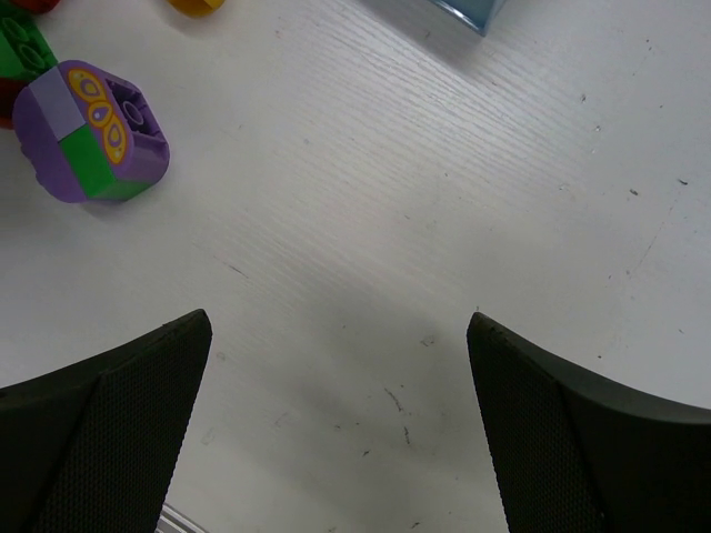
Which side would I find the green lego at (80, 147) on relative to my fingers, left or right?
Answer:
left
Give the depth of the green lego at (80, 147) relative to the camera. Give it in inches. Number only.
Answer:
8.5
